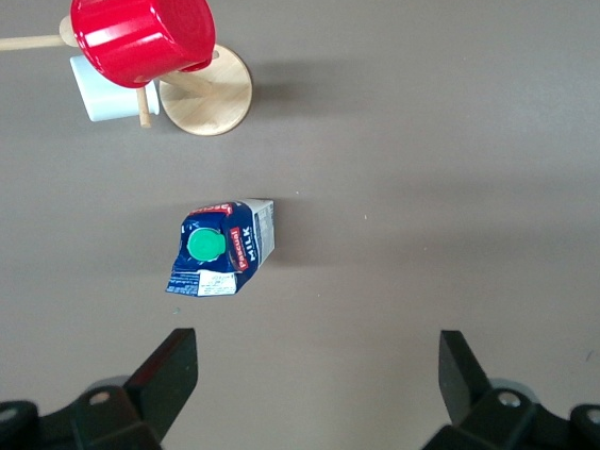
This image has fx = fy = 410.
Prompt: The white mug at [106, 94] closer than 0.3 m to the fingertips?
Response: No.

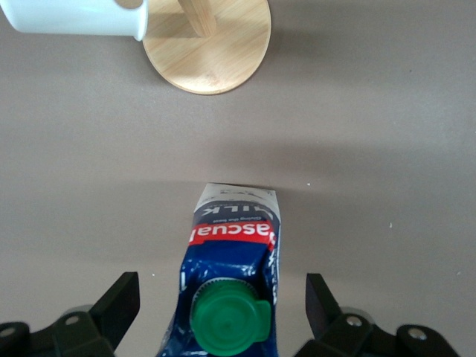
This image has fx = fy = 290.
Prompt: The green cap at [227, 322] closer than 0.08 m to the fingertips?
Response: Yes.

